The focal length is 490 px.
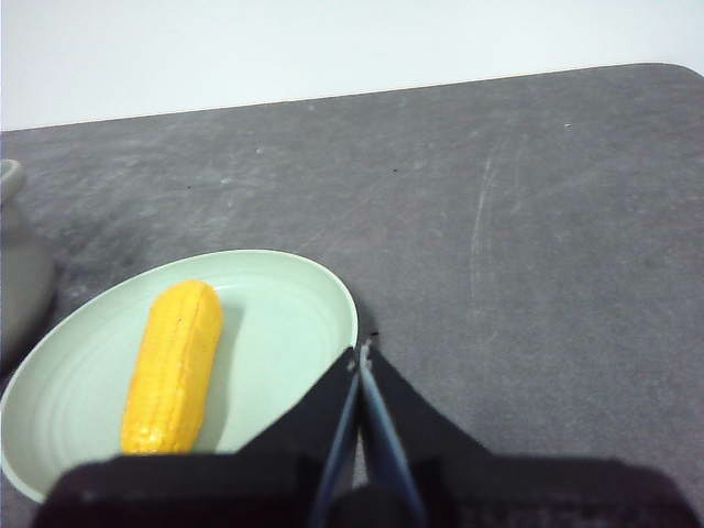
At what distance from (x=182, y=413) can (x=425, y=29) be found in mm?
632

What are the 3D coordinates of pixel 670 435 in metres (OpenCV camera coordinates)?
(0.144, 0.080, 0.231)

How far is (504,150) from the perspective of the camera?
51.4cm

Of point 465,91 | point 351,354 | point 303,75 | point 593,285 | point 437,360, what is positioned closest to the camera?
point 351,354

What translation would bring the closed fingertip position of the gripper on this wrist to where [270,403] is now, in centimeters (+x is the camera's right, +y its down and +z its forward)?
(-5.0, 5.2, 14.0)

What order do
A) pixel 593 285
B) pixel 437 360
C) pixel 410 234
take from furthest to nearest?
pixel 410 234 → pixel 593 285 → pixel 437 360

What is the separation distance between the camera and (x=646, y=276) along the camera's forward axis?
12.74 inches

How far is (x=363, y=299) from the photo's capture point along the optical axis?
343mm

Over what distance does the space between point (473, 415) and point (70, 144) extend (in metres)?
0.718

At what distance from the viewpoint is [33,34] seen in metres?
0.744

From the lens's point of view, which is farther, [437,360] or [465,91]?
[465,91]

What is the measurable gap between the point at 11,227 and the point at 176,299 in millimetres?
113

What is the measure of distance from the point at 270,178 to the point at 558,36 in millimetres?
457

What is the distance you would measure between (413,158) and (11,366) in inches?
15.40

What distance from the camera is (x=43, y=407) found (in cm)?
28.3

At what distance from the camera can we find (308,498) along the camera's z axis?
0.066m

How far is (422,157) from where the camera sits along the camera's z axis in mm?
526

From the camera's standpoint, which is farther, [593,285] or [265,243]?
[265,243]

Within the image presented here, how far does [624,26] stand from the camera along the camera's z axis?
67.1cm

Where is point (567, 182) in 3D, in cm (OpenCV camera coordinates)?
(18.2, -7.1, 44.0)

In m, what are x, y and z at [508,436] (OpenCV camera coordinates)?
(0.072, 0.085, 0.242)

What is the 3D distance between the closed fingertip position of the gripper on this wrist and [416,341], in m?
0.174

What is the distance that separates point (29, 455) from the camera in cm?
25.1

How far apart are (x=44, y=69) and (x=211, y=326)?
708 millimetres

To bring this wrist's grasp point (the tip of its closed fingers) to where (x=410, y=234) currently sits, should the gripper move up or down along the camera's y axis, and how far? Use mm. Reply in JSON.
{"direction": "up", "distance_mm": 48}

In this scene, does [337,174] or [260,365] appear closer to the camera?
[260,365]

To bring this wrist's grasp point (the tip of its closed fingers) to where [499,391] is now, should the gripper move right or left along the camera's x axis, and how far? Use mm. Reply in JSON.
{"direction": "right", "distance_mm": 74}
